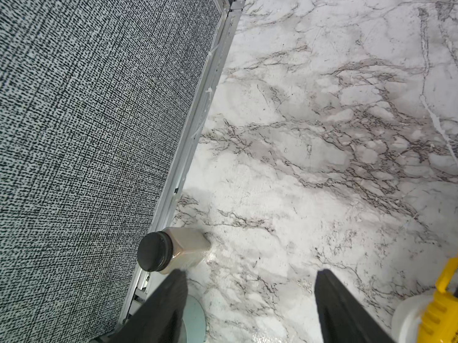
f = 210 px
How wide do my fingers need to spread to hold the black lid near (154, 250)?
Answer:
4.2 centimeters.
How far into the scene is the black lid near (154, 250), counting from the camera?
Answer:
24.0 centimeters.
